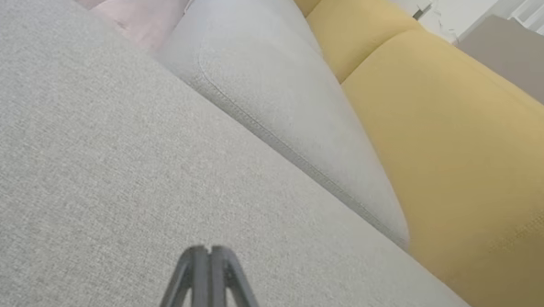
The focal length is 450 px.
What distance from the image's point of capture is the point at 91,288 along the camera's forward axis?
0.204 metres

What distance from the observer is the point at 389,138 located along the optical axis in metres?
1.295

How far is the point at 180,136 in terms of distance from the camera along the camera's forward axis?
1.240ft

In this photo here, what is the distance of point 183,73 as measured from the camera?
0.734 meters

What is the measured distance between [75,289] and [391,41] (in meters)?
1.687

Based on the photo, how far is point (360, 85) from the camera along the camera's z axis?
168.8cm

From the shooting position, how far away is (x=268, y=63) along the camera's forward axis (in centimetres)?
92.6

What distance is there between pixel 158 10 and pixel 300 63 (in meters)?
1.164

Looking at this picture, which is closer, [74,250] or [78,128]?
[74,250]

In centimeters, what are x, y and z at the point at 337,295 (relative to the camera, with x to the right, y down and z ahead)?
(5.3, 11.5, 36.3)

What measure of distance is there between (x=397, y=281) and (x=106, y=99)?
0.345 meters

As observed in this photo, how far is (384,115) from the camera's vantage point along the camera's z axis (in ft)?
4.591

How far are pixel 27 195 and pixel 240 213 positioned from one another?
16.8cm

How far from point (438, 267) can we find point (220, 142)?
61.6 cm

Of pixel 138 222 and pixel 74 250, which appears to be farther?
pixel 138 222

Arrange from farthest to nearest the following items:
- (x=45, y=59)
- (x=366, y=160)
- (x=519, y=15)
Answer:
(x=519, y=15) > (x=366, y=160) > (x=45, y=59)

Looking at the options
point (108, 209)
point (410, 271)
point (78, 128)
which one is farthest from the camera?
point (410, 271)

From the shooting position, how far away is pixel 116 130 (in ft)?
1.029

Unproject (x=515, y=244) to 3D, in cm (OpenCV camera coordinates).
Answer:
(41.8, 15.8, 81.8)

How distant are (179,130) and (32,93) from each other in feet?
0.426

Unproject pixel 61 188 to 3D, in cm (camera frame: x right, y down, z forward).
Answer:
(-11.6, 1.8, 23.5)

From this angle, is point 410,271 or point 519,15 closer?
point 410,271

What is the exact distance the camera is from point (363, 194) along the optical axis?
0.828 meters
